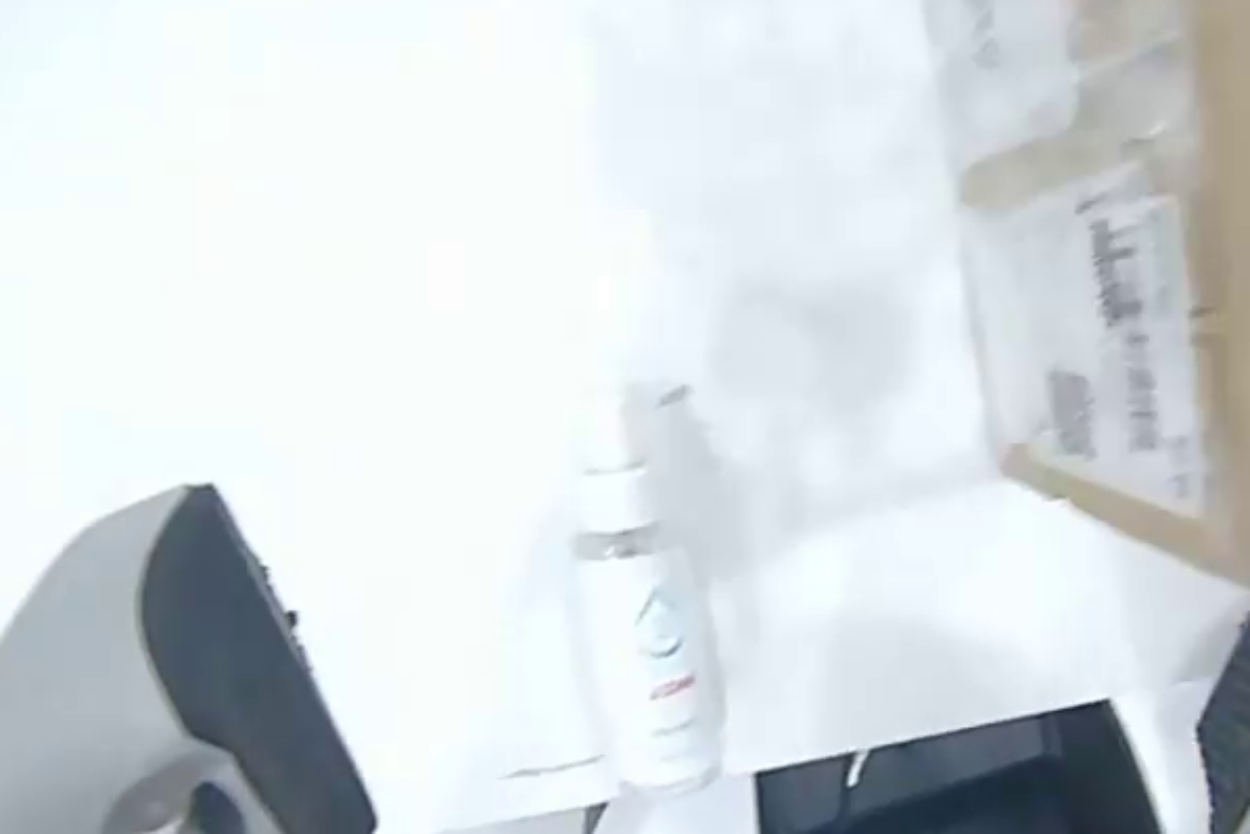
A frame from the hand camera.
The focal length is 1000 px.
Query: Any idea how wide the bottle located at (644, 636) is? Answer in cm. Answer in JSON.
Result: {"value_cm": 4.0}
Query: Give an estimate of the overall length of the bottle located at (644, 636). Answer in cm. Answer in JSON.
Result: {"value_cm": 13.5}
